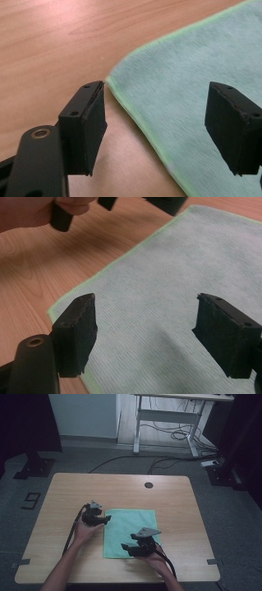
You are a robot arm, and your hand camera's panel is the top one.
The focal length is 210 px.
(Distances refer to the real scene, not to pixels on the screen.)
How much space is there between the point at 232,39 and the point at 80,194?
0.179 meters

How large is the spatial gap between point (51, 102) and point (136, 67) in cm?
6.7

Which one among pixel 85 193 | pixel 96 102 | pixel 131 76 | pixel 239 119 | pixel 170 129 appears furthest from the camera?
pixel 131 76

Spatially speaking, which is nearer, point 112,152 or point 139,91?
point 112,152

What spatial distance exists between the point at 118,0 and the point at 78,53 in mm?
77

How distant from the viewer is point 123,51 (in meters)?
0.170

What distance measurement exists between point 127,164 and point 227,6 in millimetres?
193

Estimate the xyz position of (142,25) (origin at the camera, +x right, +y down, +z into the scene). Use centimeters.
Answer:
(1.1, -6.7, 18.8)

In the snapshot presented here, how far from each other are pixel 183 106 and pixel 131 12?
0.349 feet

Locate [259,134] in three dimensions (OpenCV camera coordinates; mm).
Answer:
(44, 13, 68)

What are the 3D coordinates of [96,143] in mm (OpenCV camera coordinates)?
(-15, 20, 92)

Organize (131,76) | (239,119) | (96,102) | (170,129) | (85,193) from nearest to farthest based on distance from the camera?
(239,119) → (96,102) → (85,193) → (170,129) → (131,76)

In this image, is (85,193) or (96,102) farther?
(85,193)

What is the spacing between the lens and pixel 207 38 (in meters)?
0.185

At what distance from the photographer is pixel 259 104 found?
15.2 cm

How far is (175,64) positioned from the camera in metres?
0.167

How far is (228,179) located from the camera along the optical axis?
0.123m

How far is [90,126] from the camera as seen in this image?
8.3cm

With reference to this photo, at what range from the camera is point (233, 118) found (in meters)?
0.073

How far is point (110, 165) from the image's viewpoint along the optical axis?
0.124m

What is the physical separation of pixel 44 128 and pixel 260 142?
0.250ft

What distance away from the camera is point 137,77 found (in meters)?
0.158

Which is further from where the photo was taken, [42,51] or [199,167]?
[42,51]
